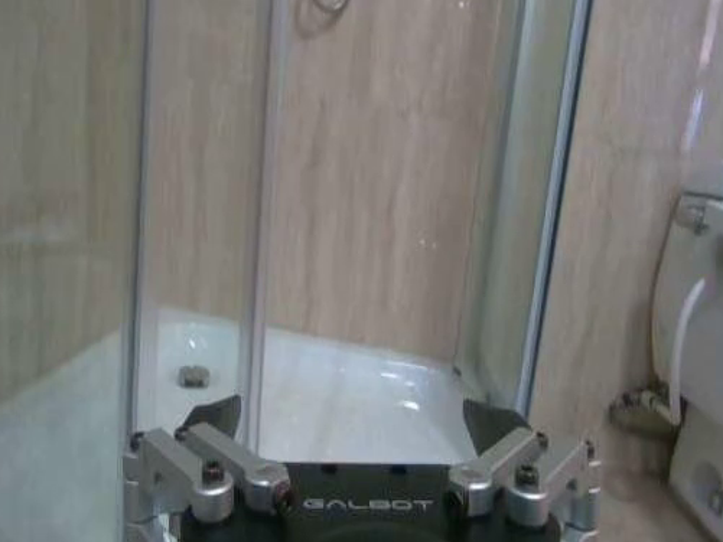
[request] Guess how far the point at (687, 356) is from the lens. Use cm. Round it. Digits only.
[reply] 102
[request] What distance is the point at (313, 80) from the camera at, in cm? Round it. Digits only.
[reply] 114
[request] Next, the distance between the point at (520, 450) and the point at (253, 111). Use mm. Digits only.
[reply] 319
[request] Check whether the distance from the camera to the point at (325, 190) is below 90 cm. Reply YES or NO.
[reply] NO
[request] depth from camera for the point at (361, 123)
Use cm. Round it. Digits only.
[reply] 115
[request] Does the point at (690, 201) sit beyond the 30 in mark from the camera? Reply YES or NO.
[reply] YES
